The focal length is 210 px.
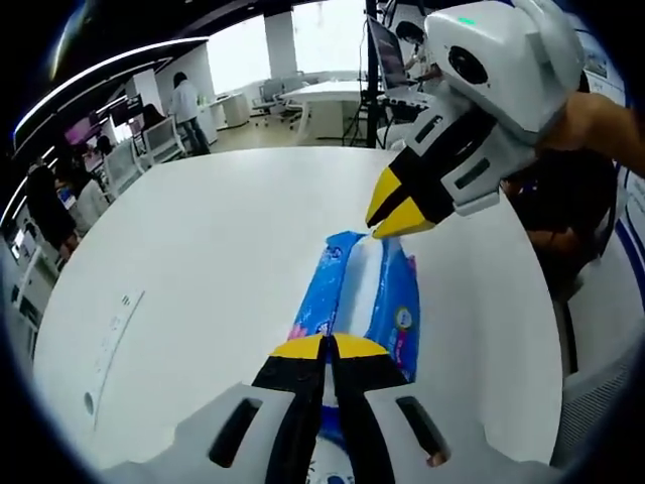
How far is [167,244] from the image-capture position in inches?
11.12

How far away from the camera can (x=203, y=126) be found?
282.4 cm

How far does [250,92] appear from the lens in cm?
371.6

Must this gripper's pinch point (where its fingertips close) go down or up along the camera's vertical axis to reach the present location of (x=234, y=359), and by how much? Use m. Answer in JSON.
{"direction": "down", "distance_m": 0.062}

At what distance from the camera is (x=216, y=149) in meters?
2.920

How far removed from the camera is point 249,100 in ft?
12.292

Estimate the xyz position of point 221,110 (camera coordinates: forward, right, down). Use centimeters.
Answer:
(356.6, -235.9, -282.2)

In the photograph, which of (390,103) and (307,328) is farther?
(390,103)

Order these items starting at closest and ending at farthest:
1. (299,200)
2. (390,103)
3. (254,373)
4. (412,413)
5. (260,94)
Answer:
(412,413) < (254,373) < (299,200) < (390,103) < (260,94)

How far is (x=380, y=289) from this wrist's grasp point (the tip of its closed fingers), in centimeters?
4.6

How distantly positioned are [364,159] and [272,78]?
4746 millimetres

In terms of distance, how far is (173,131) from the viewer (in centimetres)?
186.7

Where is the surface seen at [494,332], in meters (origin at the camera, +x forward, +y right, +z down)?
(0.156, 0.171, 0.095)

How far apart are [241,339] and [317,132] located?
9.013 feet

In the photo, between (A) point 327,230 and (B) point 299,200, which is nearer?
(A) point 327,230

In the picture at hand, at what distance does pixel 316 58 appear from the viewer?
10.438 feet

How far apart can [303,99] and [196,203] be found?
169.5 centimetres

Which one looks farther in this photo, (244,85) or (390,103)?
(244,85)

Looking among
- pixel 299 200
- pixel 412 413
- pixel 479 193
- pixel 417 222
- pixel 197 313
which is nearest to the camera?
pixel 412 413

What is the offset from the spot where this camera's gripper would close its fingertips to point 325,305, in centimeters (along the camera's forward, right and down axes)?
(1.4, -0.1, -0.7)

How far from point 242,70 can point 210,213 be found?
5.155m

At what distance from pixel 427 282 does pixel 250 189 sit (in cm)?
32.9

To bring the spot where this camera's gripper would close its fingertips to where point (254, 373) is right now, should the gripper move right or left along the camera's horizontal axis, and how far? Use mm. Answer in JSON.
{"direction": "left", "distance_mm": 65}

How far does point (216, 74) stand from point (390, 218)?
5806 millimetres

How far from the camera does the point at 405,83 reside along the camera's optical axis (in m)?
0.549

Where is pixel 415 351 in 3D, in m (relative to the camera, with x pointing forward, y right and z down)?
(0.128, 0.061, 0.079)

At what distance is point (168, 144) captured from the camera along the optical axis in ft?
6.151
